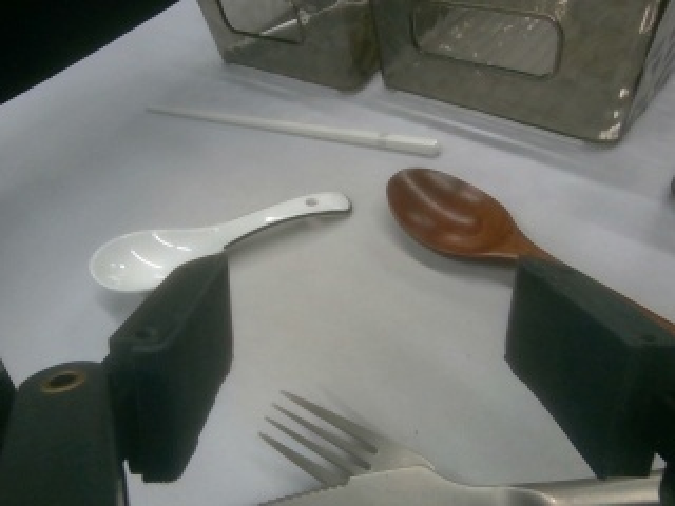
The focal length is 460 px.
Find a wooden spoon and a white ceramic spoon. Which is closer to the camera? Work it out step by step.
Wooden spoon: pixel (456, 218), depth ≈ 20.1 cm
White ceramic spoon: pixel (201, 241), depth ≈ 23.8 cm
Comparison: 20.1 < 23.8
Closer to the camera: wooden spoon
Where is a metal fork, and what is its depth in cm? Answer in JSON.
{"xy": [336, 443], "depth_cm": 16.7}
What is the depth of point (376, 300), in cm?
20.4
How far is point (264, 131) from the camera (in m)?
0.309
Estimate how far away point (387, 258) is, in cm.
21.7
